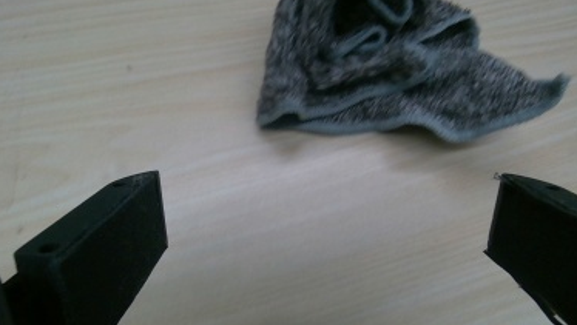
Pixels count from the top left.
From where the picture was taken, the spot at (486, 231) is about 14.9 centimeters away.
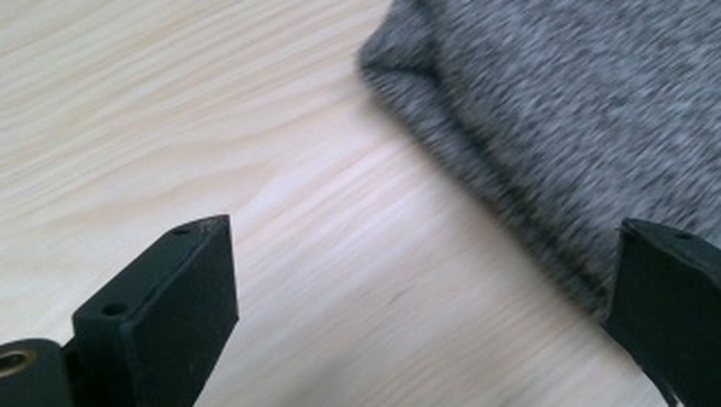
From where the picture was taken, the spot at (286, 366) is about 12.5 centimeters away.
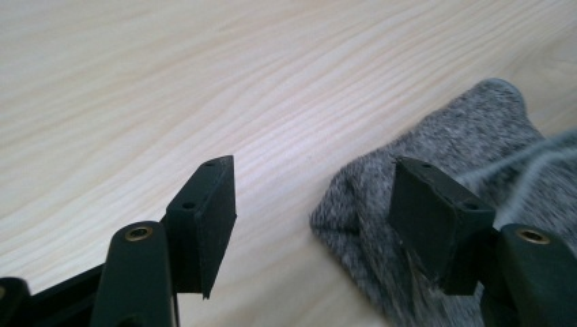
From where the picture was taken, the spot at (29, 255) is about 15.1 centimeters away.
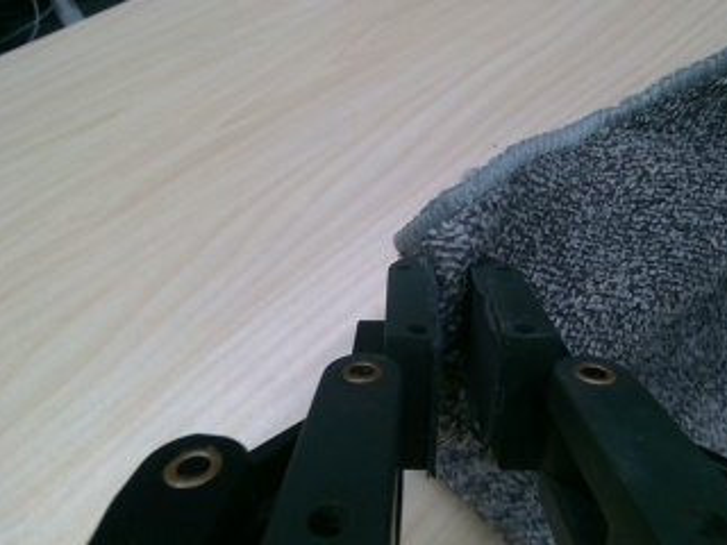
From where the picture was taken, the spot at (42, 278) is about 22.3 centimeters away.
